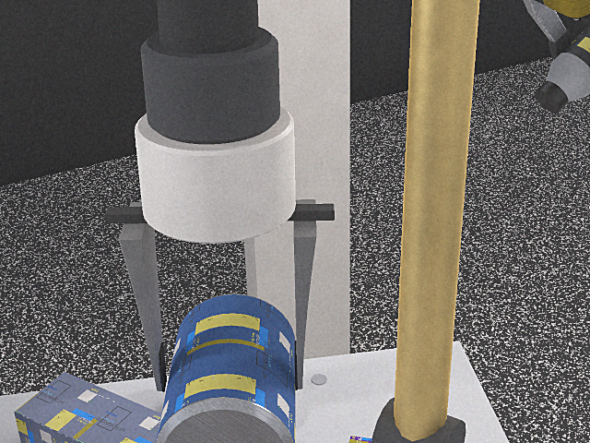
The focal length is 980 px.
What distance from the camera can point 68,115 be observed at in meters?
3.22

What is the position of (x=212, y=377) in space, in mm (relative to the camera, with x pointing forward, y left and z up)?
(518, 44, -83)

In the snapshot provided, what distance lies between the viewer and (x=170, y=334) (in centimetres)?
250.1

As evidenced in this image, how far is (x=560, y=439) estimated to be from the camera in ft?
7.00

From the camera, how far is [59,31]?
308.2cm

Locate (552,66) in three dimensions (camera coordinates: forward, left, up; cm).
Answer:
(93.8, -24.7, 14.8)

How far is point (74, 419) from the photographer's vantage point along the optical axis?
96.9 centimetres

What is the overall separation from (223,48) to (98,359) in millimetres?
2068

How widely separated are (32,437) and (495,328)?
1.69 meters

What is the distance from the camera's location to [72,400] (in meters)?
0.99

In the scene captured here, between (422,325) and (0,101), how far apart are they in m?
2.64

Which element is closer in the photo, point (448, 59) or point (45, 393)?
point (448, 59)

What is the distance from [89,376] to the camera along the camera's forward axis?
2.37 metres

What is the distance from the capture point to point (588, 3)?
85.1 cm

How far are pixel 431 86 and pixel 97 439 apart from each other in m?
0.52

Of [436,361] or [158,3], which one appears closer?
[158,3]

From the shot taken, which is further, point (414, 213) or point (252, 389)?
point (414, 213)
